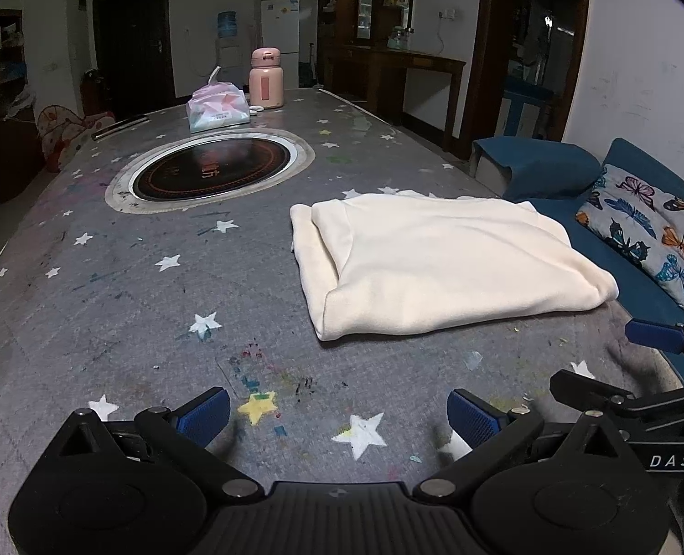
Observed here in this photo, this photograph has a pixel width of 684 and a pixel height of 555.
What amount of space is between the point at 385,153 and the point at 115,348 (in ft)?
1.44

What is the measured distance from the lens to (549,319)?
0.24m

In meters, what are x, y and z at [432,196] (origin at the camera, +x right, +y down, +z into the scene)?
(0.106, -0.097, 0.384)

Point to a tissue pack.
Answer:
[219, 109]

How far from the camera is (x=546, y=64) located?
2633 mm

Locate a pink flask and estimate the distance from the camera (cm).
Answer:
(266,79), 65.6 cm

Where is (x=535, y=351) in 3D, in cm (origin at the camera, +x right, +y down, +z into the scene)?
(14.2, 5.1, 21.4)

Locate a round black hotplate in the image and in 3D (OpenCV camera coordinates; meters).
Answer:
(209, 171), at (-0.186, -0.154, 0.437)

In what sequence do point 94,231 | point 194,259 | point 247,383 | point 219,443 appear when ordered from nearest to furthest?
point 219,443 → point 247,383 → point 194,259 → point 94,231

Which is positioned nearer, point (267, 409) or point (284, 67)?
point (267, 409)

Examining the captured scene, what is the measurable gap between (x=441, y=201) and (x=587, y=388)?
0.23 metres

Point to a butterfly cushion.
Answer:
(648,234)

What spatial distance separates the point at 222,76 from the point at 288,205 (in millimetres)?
4599

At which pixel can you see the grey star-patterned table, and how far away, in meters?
[110, 284], 0.248 meters

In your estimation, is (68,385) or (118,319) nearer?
(68,385)

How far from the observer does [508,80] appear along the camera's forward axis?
89.51 inches

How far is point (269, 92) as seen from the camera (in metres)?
0.68

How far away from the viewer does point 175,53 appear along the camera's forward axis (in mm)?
3372

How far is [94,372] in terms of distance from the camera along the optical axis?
180 mm

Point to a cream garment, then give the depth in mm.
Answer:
[441, 261], 248 mm

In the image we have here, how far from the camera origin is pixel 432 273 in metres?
0.23

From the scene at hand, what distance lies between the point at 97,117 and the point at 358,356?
380.9 centimetres

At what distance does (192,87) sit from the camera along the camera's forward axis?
148.81 inches
